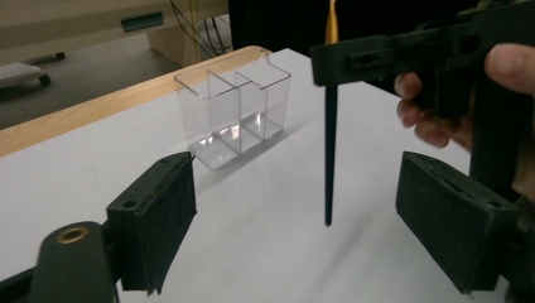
The real-world width of the organizer seen at [232, 101] is close to 13.3 cm.
The z-distance from the camera to the organizer seen at [232, 101] is 28.6 cm.
